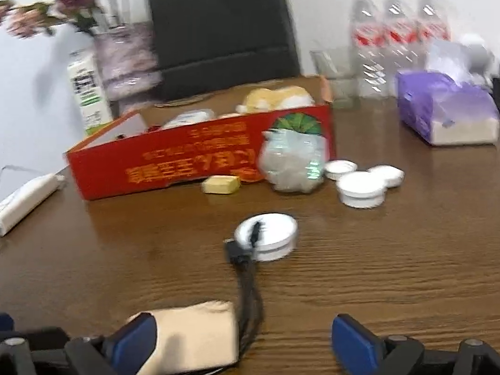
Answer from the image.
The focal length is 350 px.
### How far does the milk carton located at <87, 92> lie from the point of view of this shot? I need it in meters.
0.649 meters

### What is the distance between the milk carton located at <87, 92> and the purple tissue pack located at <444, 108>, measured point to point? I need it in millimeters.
665 millimeters

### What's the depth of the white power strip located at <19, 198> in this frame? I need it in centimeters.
43.7 centimeters

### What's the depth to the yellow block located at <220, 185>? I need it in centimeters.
34.3 centimeters

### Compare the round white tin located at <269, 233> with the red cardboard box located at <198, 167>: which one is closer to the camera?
the round white tin

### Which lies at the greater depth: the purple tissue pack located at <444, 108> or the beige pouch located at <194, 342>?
the purple tissue pack

